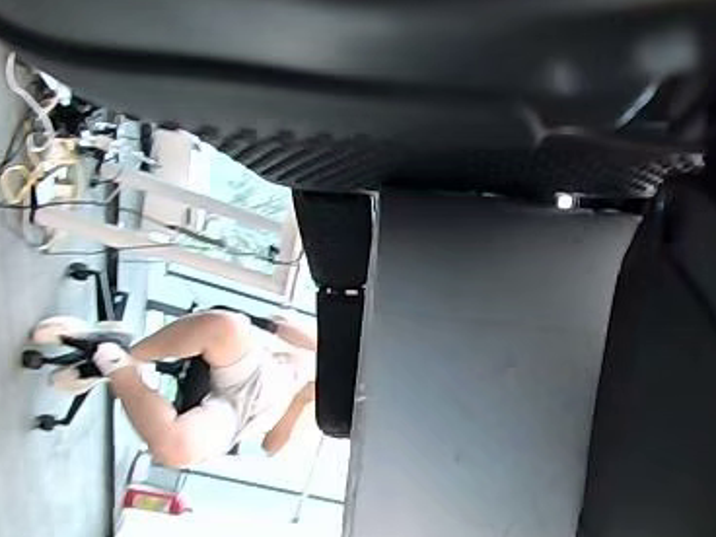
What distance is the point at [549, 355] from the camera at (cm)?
7.3 cm
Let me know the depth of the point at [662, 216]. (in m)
0.052 m
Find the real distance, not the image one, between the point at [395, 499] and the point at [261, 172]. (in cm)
4.8 cm
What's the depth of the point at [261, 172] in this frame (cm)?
8.6 cm
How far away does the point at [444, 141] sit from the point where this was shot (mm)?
58 mm
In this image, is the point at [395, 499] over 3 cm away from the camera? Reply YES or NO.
YES
